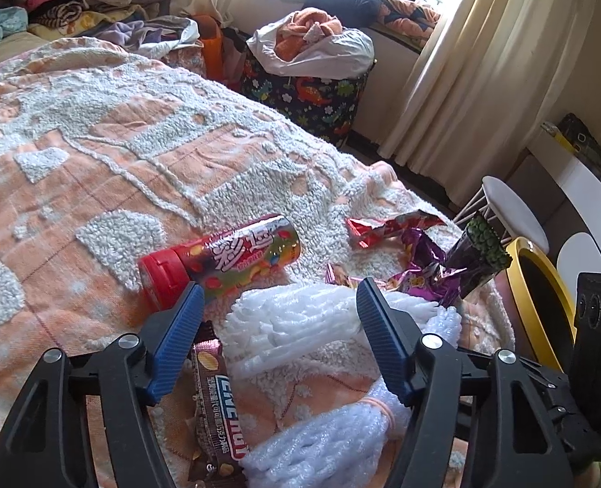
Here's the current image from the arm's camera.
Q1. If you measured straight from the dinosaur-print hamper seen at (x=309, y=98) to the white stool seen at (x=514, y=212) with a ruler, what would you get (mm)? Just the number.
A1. 818

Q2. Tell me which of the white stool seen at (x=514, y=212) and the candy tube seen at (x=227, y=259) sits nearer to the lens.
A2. candy tube

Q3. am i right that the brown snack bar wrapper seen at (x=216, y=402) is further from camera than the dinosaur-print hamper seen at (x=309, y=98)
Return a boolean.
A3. False

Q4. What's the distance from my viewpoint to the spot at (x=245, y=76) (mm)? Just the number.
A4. 993

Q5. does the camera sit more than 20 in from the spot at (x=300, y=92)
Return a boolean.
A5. True

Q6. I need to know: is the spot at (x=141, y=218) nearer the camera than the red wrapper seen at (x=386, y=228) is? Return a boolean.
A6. True

